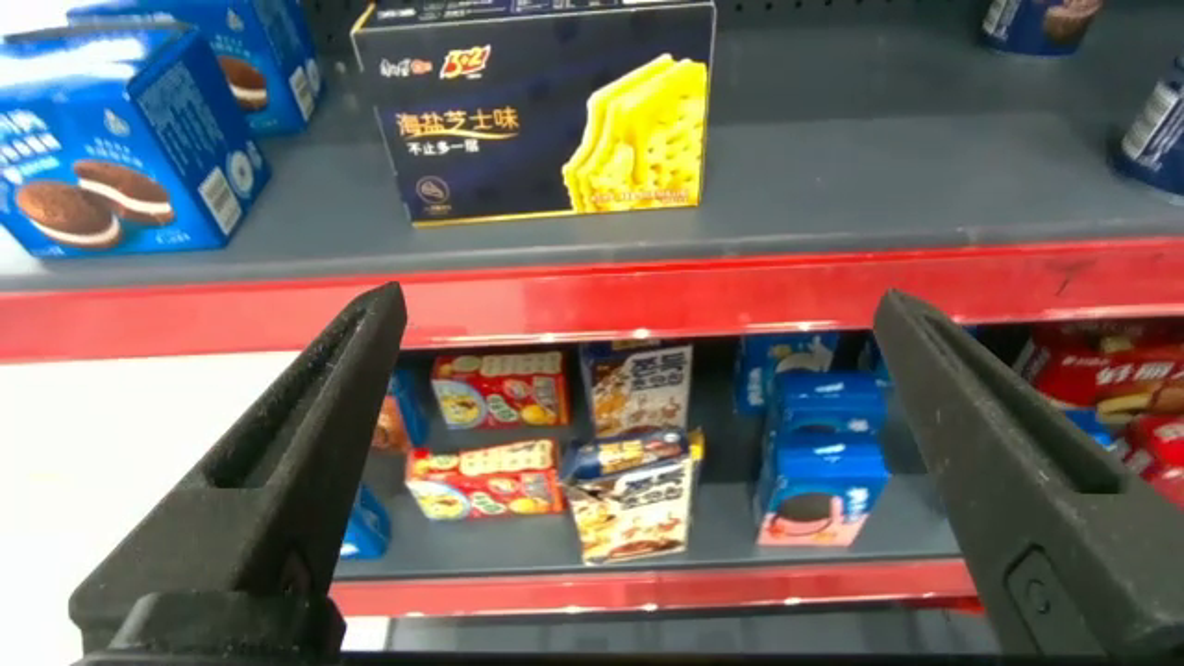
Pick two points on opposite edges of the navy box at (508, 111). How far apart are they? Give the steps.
True size ≈ 15.4 cm
Opposite edges: (376, 111), (705, 111)
Apparent size = 705 - 376 = 329 px
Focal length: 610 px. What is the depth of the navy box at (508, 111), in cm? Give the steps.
Depth = focal length × true size / apparent size = 610 × 15.4 / 329 = 28.6 cm
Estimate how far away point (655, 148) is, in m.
0.301
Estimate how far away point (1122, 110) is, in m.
0.373
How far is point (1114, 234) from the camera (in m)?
0.296
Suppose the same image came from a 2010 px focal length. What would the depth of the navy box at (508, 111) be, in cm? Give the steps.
Depth = focal length × true size / apparent size = 2010 × 15.4 / 329 = 94.1 cm
